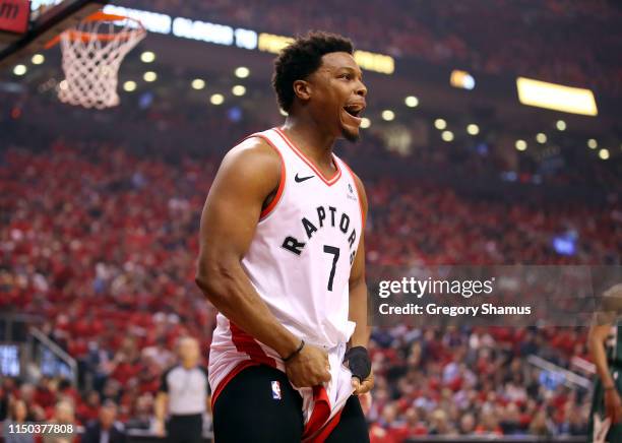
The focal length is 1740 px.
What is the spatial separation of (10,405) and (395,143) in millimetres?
41136

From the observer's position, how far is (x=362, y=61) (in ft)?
175

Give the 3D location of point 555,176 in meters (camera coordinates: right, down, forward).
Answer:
(8.76, -1.62, 62.53)

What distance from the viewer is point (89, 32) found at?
76.1ft

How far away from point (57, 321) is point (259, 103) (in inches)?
1063

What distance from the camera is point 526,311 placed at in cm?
1169

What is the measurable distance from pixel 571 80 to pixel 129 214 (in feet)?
78.9

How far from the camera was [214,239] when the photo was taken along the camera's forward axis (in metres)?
5.82

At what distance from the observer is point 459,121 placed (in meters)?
62.0

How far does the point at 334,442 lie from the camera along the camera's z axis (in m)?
6.05

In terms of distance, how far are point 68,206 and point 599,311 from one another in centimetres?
2998

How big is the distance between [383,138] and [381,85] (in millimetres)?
5394

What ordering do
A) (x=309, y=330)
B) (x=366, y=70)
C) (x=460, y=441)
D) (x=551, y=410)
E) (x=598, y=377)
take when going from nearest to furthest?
(x=309, y=330), (x=598, y=377), (x=460, y=441), (x=551, y=410), (x=366, y=70)

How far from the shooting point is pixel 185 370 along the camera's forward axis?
17.4 meters

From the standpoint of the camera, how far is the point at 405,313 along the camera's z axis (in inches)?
450

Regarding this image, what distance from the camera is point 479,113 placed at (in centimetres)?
6041

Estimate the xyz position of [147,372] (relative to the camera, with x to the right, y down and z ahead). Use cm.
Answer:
(-259, 239, 2767)

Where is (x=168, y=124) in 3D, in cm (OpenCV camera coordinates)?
(-430, -292, 5250)

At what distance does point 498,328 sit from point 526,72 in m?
25.8

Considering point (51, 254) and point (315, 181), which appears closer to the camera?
point (315, 181)

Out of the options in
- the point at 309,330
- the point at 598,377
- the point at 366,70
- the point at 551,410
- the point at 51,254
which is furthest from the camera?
the point at 366,70

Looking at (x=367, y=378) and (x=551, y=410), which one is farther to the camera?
(x=551, y=410)

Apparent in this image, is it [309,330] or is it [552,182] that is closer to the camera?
[309,330]
